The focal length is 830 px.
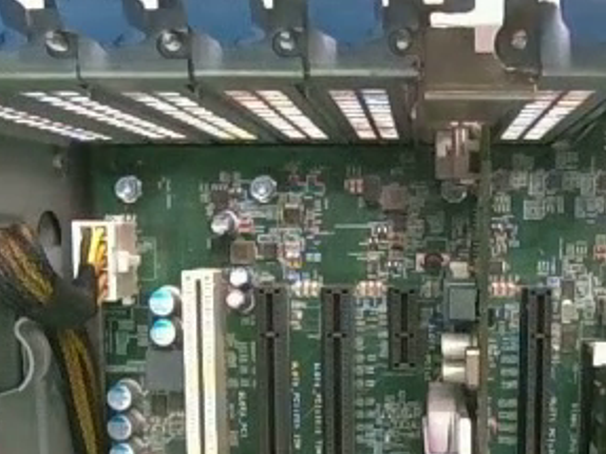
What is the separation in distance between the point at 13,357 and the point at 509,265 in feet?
0.468

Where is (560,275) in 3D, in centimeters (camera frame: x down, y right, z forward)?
(1.4, 7.9, 24.9)

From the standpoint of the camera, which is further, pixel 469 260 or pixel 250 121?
pixel 469 260

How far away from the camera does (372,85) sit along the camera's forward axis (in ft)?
0.522

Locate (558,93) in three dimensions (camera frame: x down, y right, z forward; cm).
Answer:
(-2.7, 5.1, 16.5)

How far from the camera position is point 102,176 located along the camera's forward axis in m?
0.271

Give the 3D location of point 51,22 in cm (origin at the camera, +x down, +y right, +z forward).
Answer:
(-3.5, -4.2, 15.6)

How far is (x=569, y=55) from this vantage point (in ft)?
0.476

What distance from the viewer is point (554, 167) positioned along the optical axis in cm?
25.0

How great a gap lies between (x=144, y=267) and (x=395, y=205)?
0.080 m

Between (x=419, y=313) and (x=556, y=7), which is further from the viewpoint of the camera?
(x=419, y=313)

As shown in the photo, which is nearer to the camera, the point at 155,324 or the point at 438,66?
the point at 438,66

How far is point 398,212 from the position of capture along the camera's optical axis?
10.07 inches

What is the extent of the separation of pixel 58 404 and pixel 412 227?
0.388 feet

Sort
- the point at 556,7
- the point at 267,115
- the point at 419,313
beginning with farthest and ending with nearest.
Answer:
the point at 419,313
the point at 267,115
the point at 556,7

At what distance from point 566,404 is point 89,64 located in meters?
0.170

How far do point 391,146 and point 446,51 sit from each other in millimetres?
110

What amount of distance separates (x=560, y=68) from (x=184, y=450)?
176mm

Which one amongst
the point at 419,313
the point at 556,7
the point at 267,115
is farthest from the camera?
the point at 419,313

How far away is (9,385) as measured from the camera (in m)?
0.226

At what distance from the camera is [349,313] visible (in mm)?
254

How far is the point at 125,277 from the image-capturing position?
0.841 feet

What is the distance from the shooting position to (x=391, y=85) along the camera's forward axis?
0.520ft
